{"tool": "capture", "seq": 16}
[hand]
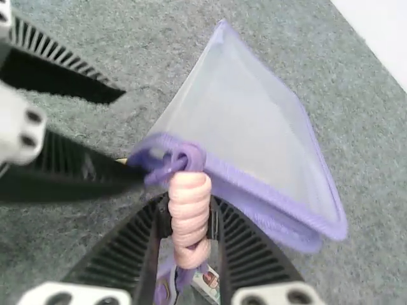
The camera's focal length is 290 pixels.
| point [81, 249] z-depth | 21.2 cm |
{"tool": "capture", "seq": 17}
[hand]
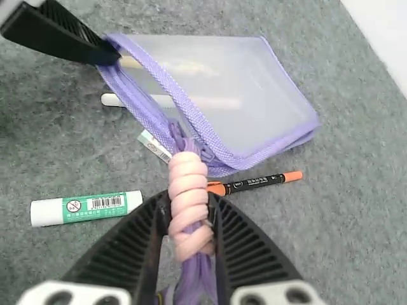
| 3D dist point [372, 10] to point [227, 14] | 23.0 cm |
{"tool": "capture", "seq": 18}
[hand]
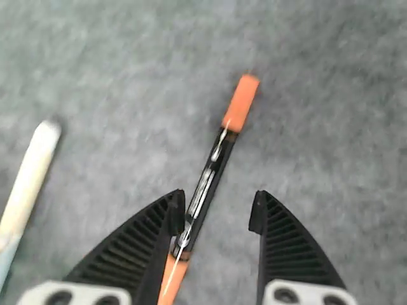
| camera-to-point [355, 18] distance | 14.3 cm |
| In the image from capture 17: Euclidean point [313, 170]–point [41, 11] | 30.3 cm |
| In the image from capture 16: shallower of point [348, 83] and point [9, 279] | point [9, 279] |
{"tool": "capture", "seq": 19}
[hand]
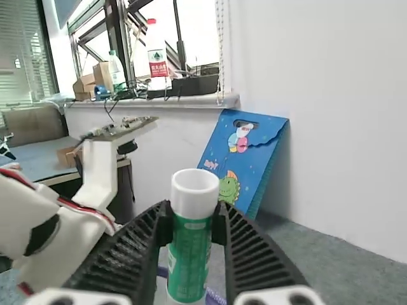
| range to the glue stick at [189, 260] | 12.6 cm |
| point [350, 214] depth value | 48.7 cm |
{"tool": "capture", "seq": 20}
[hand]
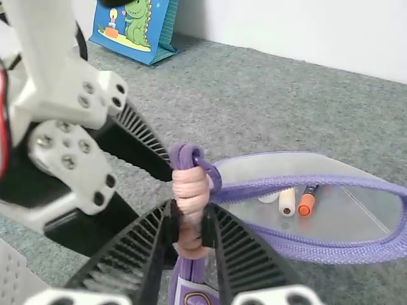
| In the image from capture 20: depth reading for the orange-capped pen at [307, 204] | 28.2 cm |
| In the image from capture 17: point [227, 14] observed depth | 35.2 cm |
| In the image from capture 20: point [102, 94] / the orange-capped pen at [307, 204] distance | 22.5 cm |
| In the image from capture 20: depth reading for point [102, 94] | 12.6 cm |
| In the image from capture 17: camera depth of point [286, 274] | 8.3 cm |
